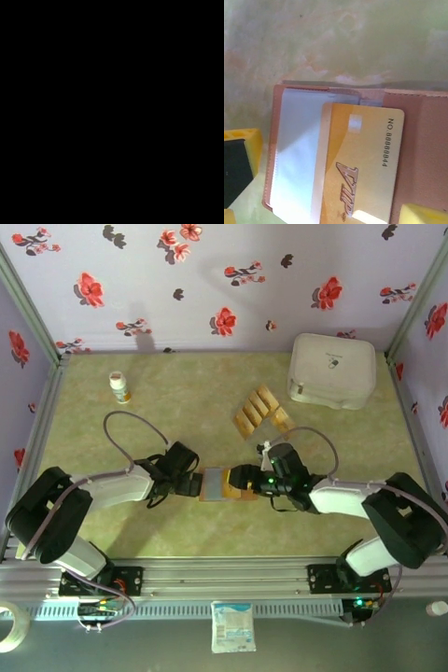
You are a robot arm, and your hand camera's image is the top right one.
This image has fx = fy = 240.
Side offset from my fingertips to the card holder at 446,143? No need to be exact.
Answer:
Right 6 cm
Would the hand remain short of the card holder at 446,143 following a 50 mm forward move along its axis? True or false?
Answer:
False
